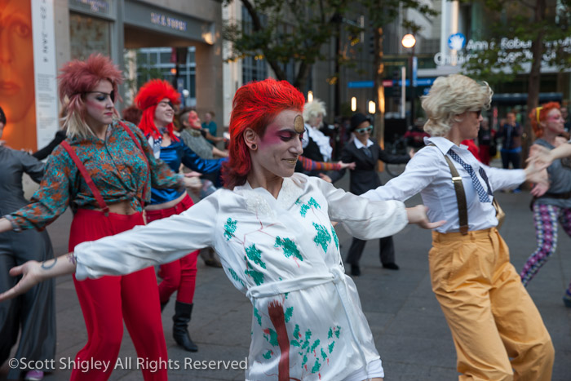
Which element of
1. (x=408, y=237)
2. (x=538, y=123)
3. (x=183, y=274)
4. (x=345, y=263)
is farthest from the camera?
(x=408, y=237)

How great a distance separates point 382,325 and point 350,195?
3.24 metres

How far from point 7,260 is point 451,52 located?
117 ft

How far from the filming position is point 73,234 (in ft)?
11.6

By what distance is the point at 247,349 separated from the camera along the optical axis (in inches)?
191

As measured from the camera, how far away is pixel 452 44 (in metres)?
20.7

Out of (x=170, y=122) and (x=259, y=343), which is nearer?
(x=259, y=343)

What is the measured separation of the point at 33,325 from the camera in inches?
168

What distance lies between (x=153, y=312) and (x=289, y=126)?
170 centimetres

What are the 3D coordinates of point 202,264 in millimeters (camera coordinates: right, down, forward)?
(-1088, 976, 8172)

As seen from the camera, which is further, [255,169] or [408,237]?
[408,237]

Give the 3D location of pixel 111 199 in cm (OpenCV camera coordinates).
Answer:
(-98, 5, 350)

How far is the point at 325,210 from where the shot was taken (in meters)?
2.43

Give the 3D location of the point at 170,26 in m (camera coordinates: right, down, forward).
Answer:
(-3.28, -4.66, 17.67)

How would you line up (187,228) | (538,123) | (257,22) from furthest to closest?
(257,22) > (538,123) > (187,228)

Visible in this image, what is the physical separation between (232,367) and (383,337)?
1.38m

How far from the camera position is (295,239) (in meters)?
2.25

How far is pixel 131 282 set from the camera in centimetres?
344

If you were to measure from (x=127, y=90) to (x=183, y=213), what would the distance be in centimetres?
3392

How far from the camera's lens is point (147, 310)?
11.4ft

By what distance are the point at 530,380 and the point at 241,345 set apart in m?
2.37

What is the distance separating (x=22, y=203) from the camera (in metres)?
4.36
